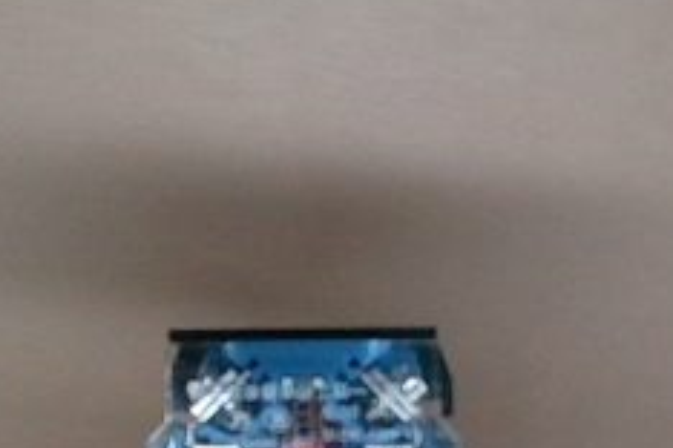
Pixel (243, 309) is 0 mm above the table.
